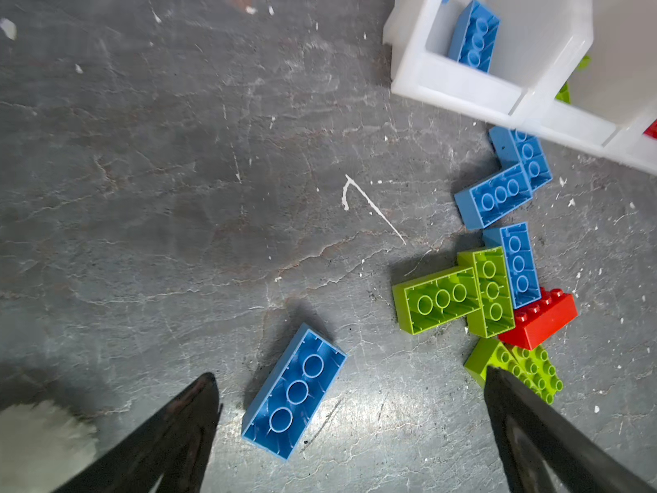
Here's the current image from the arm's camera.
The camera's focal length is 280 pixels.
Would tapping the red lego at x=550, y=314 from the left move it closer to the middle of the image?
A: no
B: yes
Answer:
A: no
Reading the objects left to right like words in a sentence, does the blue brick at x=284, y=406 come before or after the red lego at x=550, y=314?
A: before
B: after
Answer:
A: before
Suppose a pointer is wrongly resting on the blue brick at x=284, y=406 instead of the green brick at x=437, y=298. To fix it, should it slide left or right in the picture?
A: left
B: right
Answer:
B: right
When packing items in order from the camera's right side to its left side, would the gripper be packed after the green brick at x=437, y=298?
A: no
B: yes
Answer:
B: yes
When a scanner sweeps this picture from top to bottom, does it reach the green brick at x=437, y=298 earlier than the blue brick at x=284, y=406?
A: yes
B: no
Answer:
A: yes
